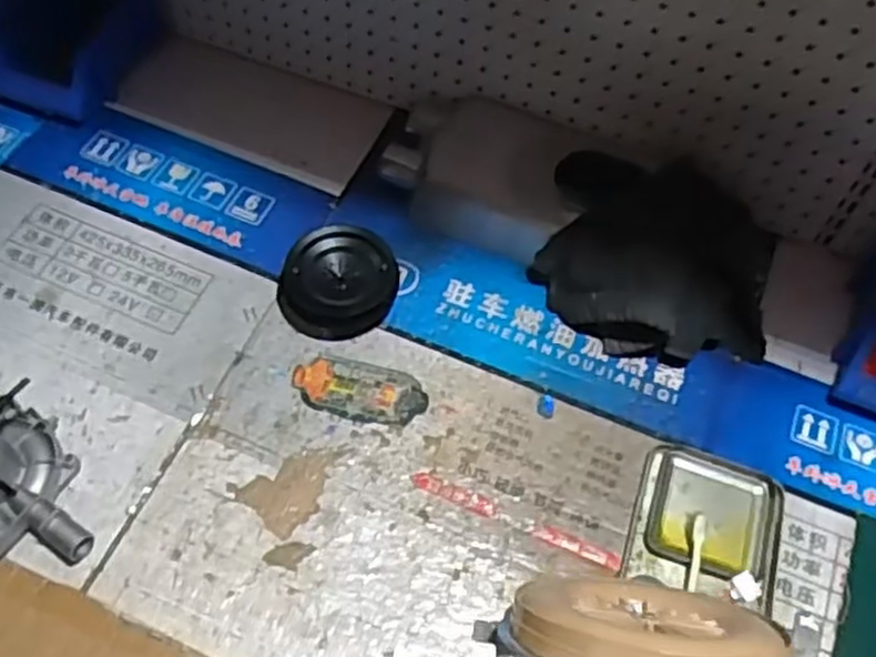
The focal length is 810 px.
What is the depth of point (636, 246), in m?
0.697
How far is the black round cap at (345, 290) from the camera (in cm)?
79.3
